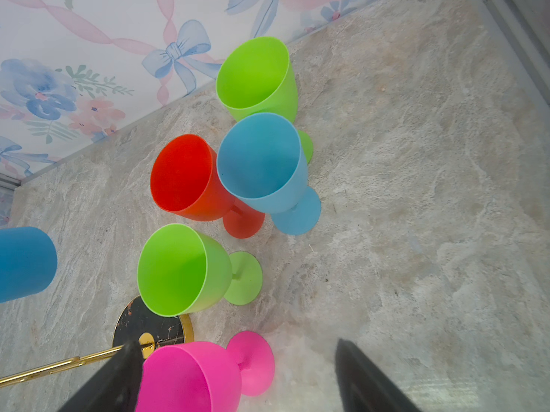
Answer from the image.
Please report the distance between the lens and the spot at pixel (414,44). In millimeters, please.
approx. 408 millimeters
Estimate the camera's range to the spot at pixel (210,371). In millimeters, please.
approx. 201 millimeters
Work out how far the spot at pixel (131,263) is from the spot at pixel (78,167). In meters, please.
approx. 0.33 meters
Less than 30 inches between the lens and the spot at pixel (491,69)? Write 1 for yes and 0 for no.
1
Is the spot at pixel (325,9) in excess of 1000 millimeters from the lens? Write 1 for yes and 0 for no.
0
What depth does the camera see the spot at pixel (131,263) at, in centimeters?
approx. 45 centimeters
